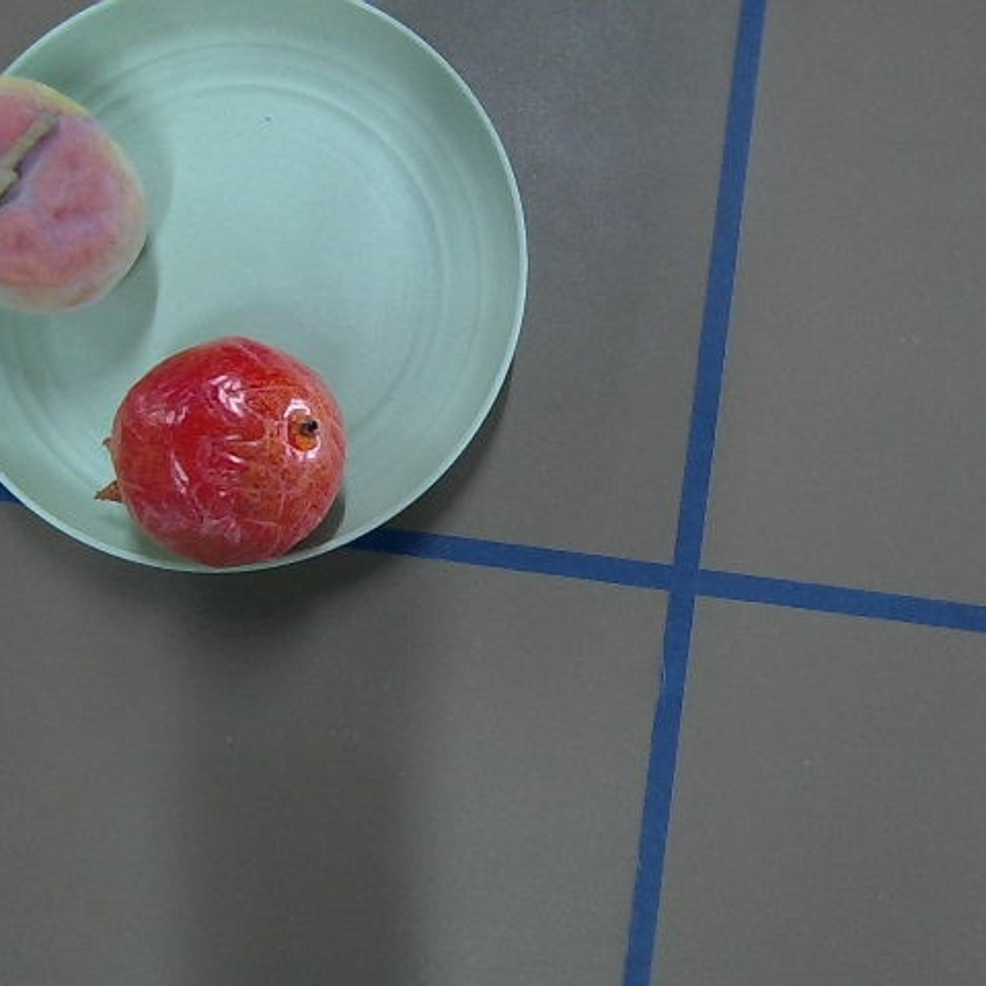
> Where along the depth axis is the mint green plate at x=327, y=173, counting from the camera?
Approximately 15.2in.
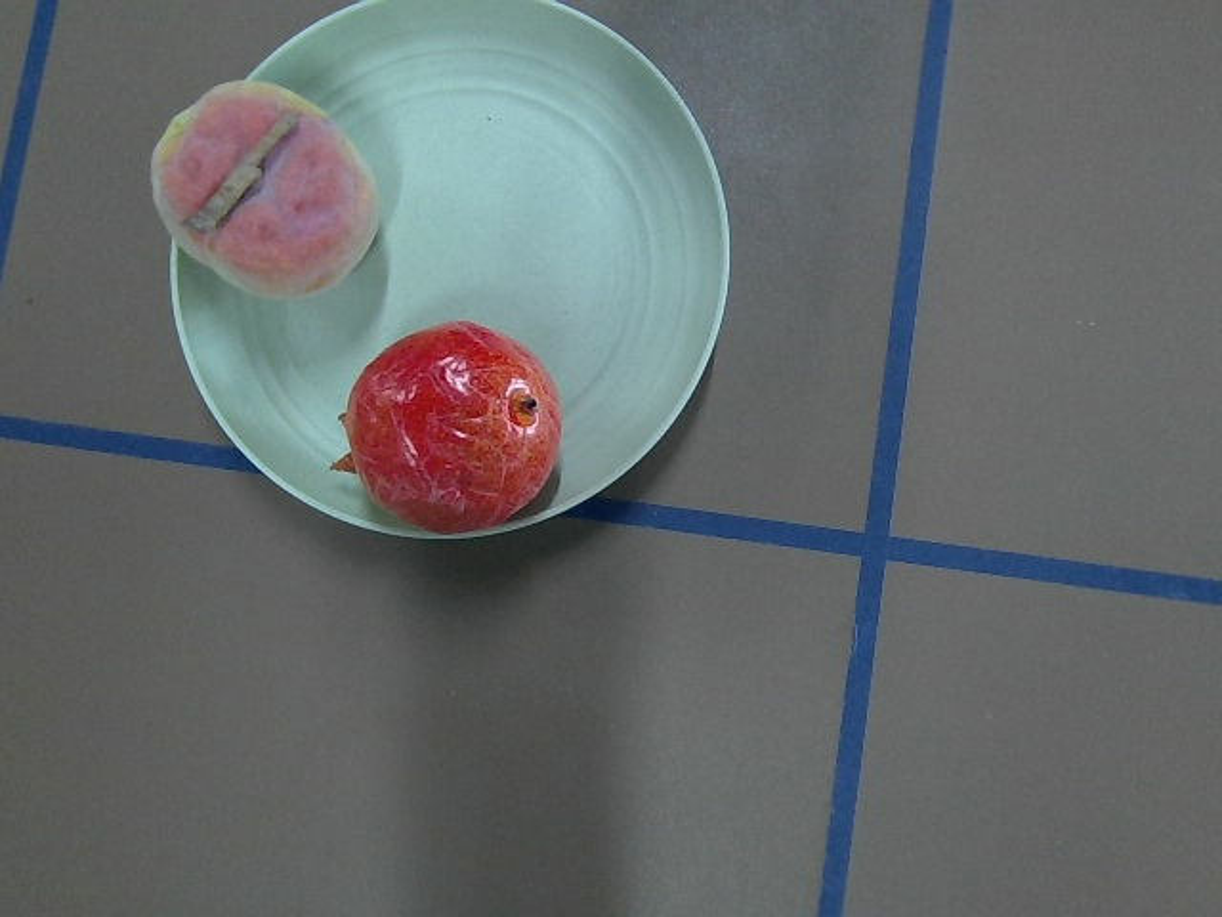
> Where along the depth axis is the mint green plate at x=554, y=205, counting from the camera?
Approximately 15.2in.
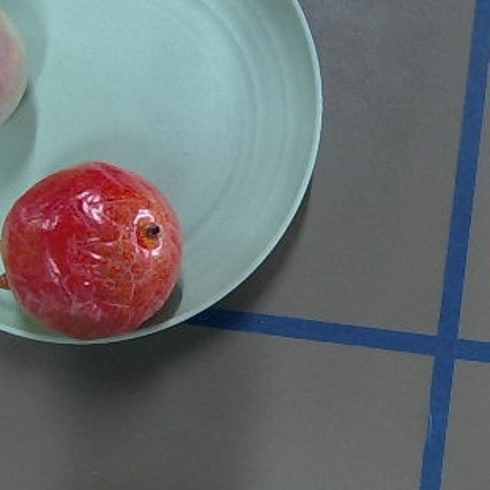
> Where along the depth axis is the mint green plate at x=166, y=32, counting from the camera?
Approximately 15.0in.
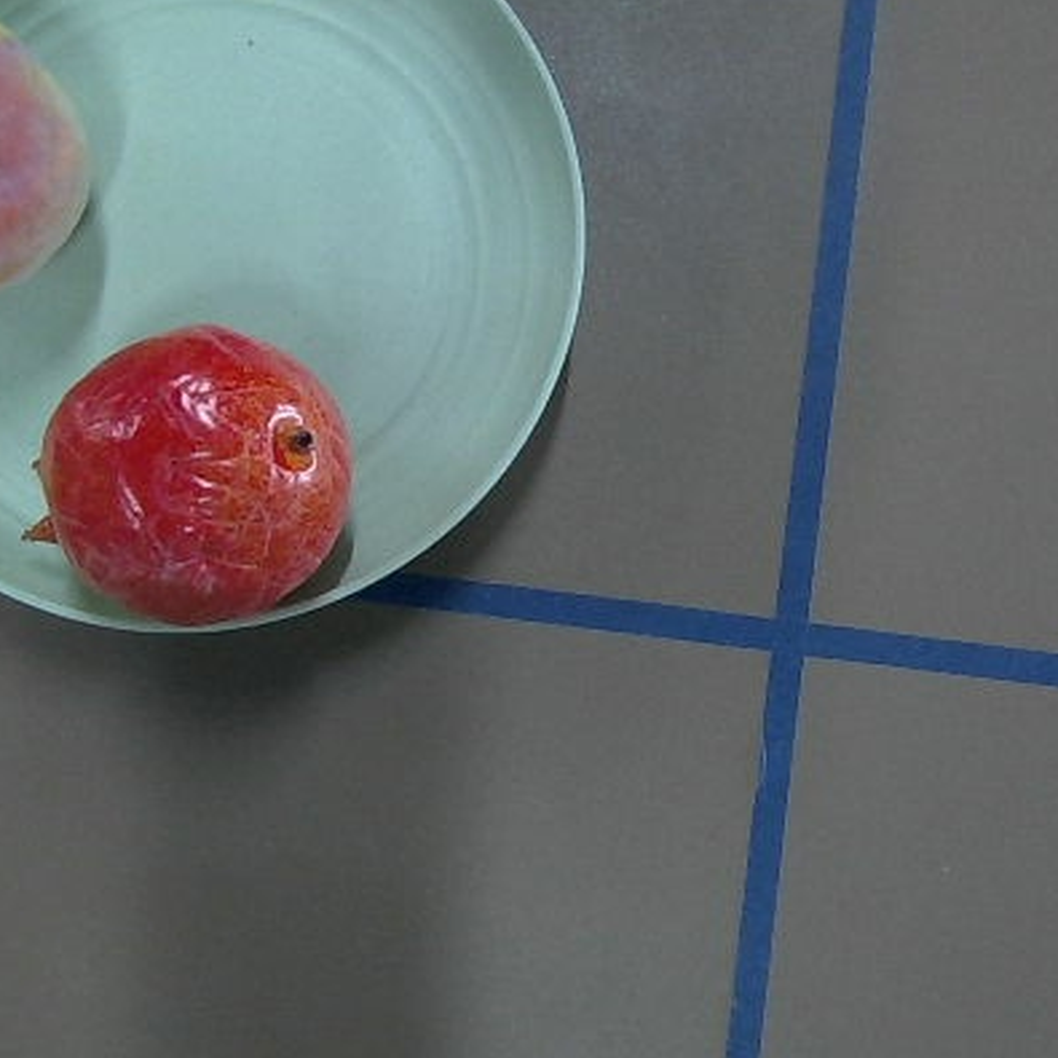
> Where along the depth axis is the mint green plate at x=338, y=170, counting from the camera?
Approximately 15.2in.
